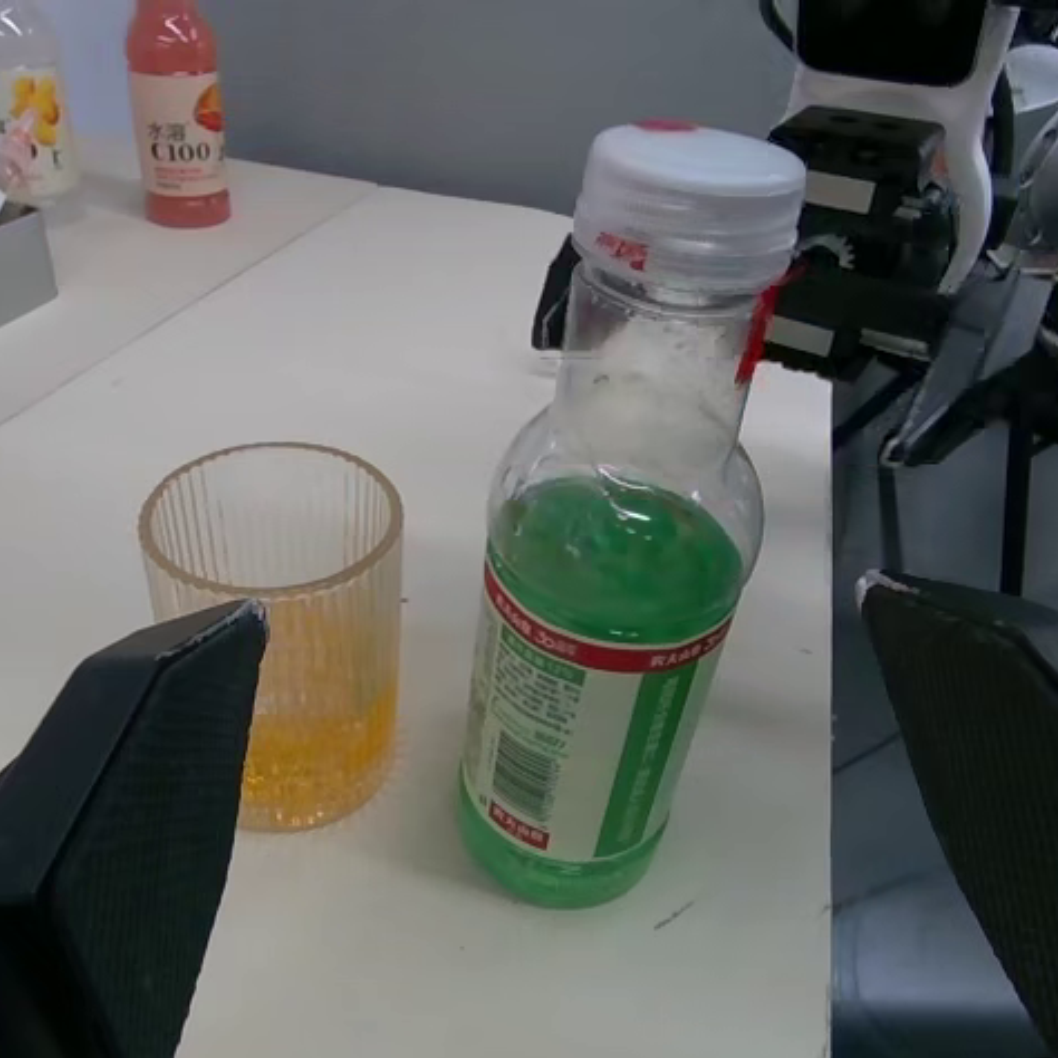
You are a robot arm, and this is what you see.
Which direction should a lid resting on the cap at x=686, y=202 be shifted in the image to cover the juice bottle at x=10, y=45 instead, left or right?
left
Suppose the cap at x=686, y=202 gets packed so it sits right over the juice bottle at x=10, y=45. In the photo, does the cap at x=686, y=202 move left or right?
left
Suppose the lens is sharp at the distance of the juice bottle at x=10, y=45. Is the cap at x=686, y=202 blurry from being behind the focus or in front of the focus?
in front of the focus
